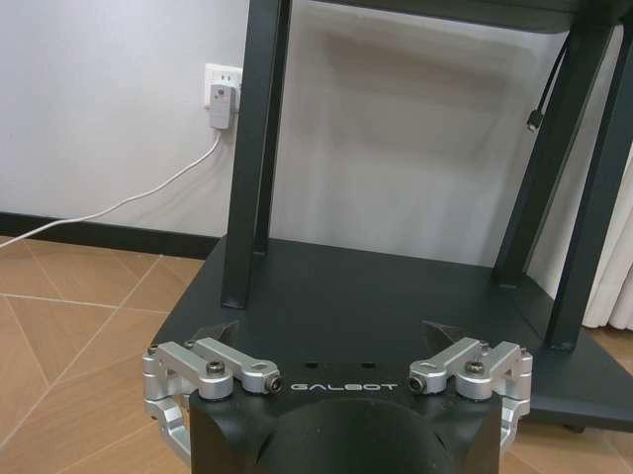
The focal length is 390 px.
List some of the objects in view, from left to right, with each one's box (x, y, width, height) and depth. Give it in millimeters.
1. black metal rack: [155, 0, 478, 432]; 650 mm
2. white wall socket: [204, 63, 38, 49]; 773 mm
3. white power adapter: [209, 83, 27, 47]; 761 mm
4. black cable: [527, 36, 42, 95]; 656 mm

